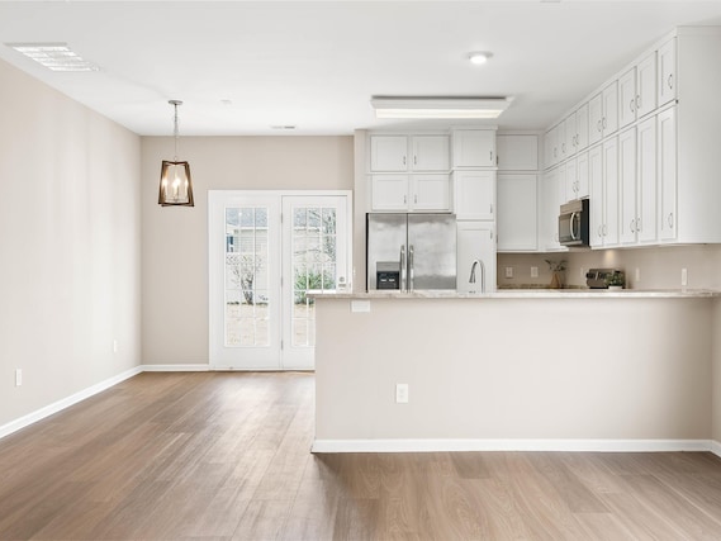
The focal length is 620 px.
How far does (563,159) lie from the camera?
6.05 metres

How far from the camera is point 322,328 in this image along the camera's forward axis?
160 inches

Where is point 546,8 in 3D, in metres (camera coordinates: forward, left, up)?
(3.59, -1.09, 1.53)

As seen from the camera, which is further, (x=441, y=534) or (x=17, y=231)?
(x=17, y=231)

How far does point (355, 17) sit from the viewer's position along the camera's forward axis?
3.73m

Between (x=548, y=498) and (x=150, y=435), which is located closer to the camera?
(x=548, y=498)

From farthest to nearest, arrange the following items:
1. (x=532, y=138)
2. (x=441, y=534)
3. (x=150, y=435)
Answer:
(x=532, y=138) → (x=150, y=435) → (x=441, y=534)

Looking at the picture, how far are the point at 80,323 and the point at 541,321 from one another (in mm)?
4126

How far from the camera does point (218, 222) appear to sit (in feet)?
23.6

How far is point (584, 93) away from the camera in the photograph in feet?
17.5

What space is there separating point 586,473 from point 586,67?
9.70 ft

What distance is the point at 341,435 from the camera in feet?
13.2

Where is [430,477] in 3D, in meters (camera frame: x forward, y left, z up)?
(3.51, -0.40, -1.17)

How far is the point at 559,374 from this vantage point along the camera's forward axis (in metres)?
4.01

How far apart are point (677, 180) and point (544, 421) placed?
1.76 meters

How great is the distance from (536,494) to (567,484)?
256 millimetres

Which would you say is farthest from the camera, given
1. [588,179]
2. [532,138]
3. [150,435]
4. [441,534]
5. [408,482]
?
[532,138]

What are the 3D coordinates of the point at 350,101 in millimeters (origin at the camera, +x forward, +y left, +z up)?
(5622, 91, 1528)

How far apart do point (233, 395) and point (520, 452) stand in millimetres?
2887

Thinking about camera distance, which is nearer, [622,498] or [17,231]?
[622,498]

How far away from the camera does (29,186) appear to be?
4.91 meters

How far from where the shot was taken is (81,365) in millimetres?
5761

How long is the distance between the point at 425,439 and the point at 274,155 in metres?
4.23
